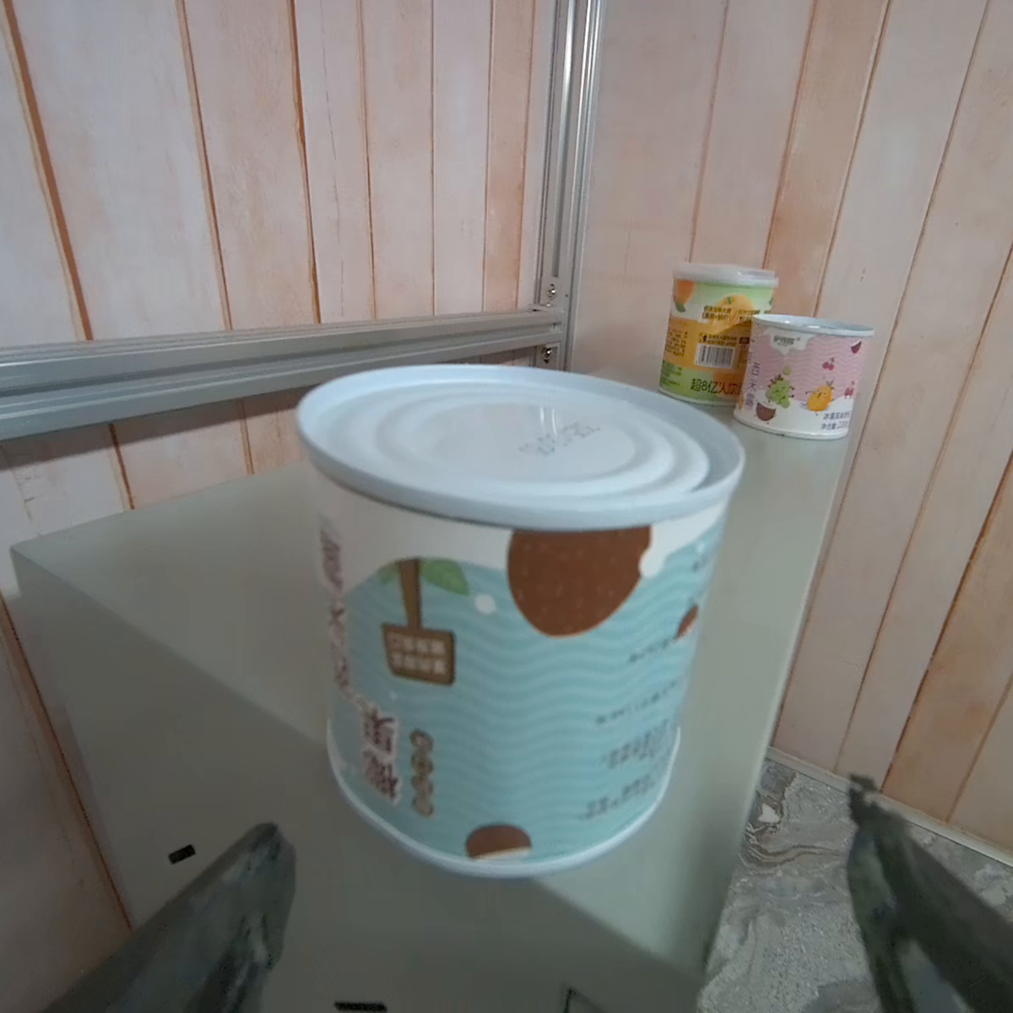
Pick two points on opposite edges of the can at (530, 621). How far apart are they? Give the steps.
True size: about 5.7 cm
Endpoints: (328, 621), (700, 621)
Apparent size = 700 - 328 = 372 px
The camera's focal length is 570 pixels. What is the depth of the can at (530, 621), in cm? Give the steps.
Depth = focal length * true size / apparent size = 570 * 5.7 / 372 = 8.7 cm
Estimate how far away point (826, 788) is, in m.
0.573
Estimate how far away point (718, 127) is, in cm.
52.1
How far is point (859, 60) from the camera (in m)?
0.464
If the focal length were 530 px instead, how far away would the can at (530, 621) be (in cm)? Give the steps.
Depth = focal length * true size / apparent size = 530 * 5.7 / 372 = 8.1 cm
